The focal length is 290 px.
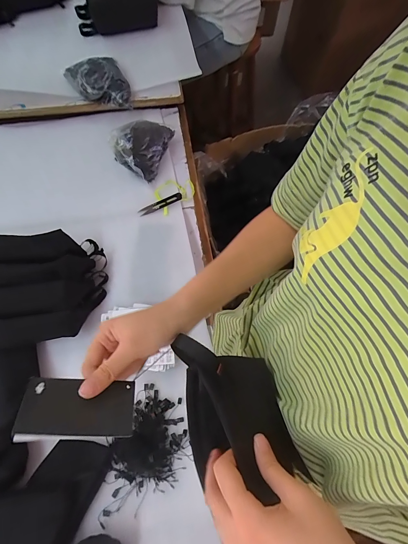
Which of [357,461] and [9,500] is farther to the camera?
[9,500]

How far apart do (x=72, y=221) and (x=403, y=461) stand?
2.090 feet

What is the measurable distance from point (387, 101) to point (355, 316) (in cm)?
15.1

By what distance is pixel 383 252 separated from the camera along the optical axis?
18.6 cm

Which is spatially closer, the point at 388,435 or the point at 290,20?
the point at 388,435

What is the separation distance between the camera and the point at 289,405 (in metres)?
0.284

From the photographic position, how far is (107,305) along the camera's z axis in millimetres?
553

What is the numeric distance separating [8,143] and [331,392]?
902 mm

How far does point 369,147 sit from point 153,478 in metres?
0.507

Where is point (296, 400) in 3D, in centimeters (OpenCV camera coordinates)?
(8.8, 12.1, 27.5)

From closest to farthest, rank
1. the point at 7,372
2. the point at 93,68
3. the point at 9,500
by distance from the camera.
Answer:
1. the point at 9,500
2. the point at 7,372
3. the point at 93,68

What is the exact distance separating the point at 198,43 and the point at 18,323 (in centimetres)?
111.0

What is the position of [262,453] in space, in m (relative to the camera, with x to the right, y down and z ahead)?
(0.050, 0.157, 0.253)

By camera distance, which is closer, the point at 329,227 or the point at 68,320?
the point at 329,227

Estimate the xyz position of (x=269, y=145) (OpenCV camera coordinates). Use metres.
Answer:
(0.239, -0.465, 1.069)

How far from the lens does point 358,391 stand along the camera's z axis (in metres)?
0.203

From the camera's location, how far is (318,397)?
246mm

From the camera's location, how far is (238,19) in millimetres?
1018

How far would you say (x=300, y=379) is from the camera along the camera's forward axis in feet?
0.887

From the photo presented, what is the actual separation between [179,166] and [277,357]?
1.823 ft

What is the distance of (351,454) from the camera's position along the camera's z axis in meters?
0.223

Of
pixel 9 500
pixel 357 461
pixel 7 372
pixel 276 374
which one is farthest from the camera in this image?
pixel 7 372

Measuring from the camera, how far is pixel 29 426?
0.226 meters
